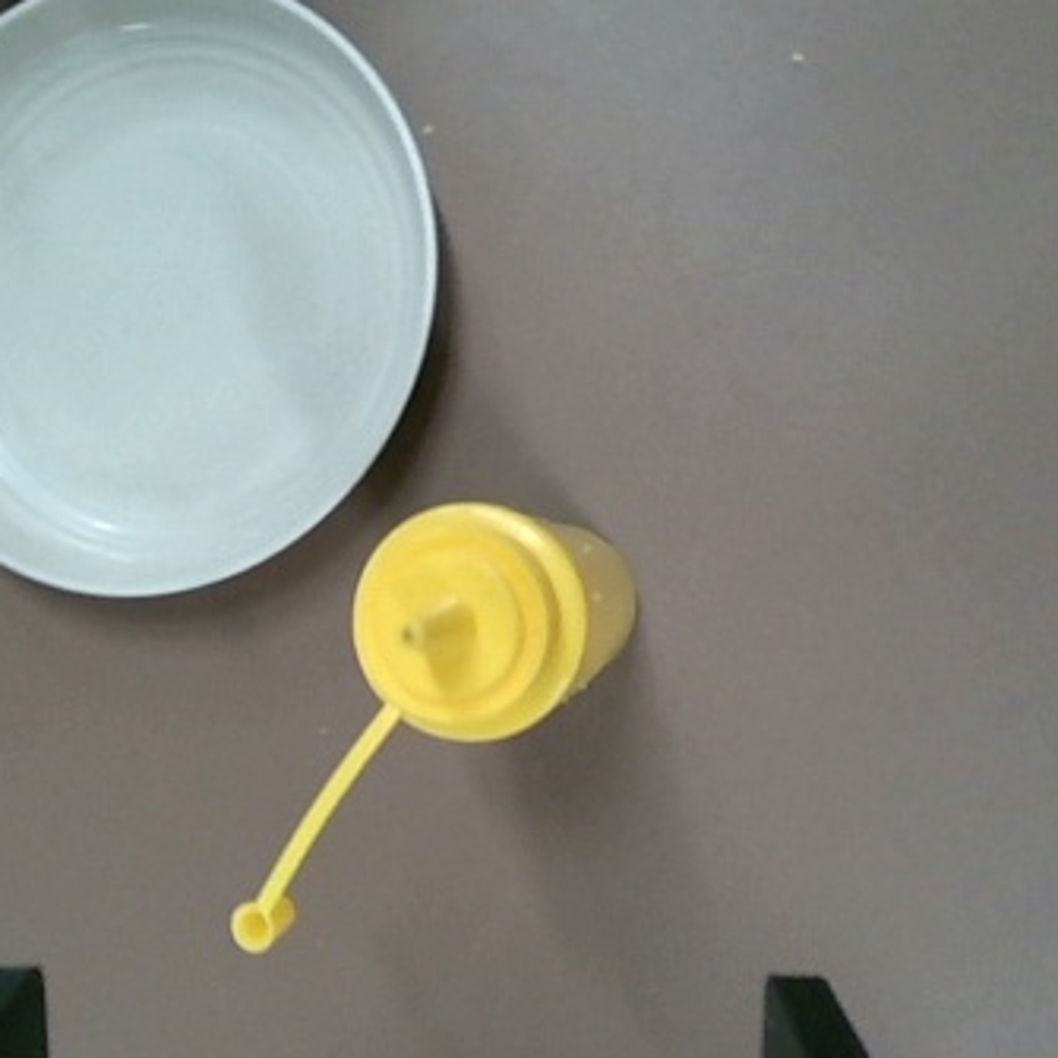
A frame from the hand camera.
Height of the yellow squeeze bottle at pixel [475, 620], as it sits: 6.0 inches
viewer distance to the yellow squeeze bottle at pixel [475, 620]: 8.9 inches
